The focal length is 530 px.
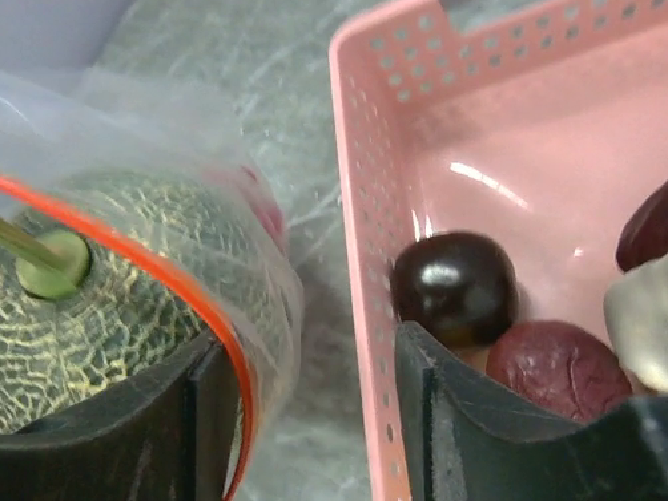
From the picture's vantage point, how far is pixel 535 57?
31.6 centimetres

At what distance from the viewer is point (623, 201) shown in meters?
0.28

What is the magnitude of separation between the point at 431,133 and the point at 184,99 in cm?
24.6

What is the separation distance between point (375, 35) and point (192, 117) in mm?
221

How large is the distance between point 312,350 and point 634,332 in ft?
0.61

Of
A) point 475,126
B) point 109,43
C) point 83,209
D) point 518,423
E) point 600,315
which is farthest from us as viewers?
point 109,43

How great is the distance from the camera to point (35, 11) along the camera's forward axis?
0.53m

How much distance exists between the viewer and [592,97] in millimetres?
304

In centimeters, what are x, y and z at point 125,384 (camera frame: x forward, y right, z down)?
(9.4, -3.8, 2.4)

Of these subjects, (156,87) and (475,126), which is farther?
(156,87)

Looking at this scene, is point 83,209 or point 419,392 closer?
point 419,392

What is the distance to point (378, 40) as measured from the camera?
0.980 ft

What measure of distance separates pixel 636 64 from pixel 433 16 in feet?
0.40

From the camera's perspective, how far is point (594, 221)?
0.28 metres

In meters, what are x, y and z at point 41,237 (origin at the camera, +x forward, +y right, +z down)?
(0.156, -0.087, -0.004)

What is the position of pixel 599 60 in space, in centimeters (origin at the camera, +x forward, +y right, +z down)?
(31.0, 15.8, -11.3)

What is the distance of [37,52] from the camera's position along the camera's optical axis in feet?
1.80

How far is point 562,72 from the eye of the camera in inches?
12.51

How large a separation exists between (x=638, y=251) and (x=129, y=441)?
224 mm

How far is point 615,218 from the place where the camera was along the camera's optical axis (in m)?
0.28

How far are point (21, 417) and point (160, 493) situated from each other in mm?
94

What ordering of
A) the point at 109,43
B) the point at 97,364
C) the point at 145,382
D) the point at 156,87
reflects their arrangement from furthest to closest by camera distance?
the point at 109,43 > the point at 156,87 > the point at 97,364 > the point at 145,382

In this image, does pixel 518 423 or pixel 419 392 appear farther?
pixel 419 392
